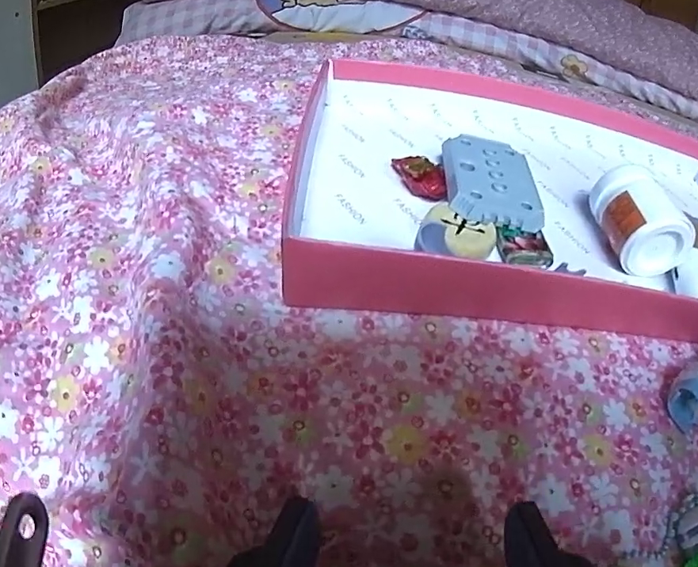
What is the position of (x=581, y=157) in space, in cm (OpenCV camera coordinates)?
(14.6, -8.8, 28.3)

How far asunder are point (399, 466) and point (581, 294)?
9.1 centimetres

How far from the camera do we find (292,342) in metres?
0.170

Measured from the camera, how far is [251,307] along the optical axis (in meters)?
0.178

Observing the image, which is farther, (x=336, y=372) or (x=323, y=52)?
(x=323, y=52)

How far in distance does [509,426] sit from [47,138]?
30.5 centimetres

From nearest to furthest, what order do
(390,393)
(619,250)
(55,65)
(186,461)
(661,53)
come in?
1. (186,461)
2. (390,393)
3. (619,250)
4. (661,53)
5. (55,65)

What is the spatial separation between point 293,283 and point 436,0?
27.95 inches

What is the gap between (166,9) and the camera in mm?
715

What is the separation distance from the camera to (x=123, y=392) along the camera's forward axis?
0.451 feet

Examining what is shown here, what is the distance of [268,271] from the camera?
19.2 cm

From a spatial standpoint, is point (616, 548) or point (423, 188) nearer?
point (616, 548)

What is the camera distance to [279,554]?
3.41 inches

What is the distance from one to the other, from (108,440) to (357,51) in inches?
17.06

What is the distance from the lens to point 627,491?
0.133m

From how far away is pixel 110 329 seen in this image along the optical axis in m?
0.159

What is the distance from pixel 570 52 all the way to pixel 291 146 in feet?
2.266

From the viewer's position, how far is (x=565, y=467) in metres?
0.140

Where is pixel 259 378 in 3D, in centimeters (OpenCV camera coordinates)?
(-3.0, 3.1, 15.7)

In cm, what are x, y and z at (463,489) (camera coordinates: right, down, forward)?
(3.4, 6.1, 13.3)

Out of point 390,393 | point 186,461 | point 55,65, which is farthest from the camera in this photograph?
point 55,65

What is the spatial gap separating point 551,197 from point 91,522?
248 mm

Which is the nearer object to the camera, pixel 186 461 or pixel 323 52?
pixel 186 461
